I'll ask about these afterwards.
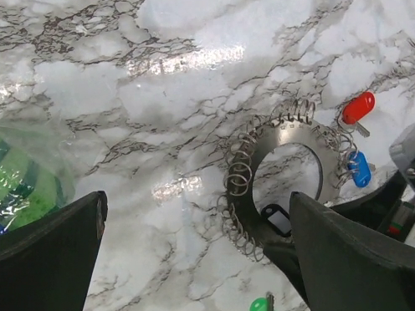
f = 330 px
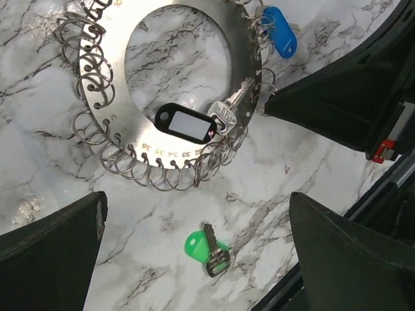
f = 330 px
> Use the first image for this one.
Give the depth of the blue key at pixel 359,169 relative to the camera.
About 36.6 centimetres from the camera.
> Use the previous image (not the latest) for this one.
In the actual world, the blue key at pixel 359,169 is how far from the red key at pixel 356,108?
Straight line: 7.0 centimetres.
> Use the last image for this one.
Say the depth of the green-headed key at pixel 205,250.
Somewhere near 27.4 centimetres.
